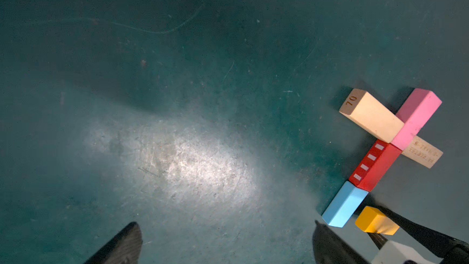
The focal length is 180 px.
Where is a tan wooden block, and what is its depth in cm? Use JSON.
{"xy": [361, 107], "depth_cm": 16.6}
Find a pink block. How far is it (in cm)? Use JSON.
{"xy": [422, 103], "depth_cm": 18.2}
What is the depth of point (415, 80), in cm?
18.6
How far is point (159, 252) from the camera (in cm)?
19.2
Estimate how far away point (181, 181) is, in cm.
16.6
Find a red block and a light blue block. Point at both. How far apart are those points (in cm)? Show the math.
Red block: at (382, 155), depth ~ 19.8 cm
Light blue block: at (350, 196), depth ~ 21.3 cm
Offset in the image plane ~ 5.4 cm
Depth offset = 21.3 - 19.8 = 1.5 cm
Total distance = sqrt(offset in the image plane**2 + depth offset**2) = sqrt(5.4**2 + 1.5**2) = 5.6 cm
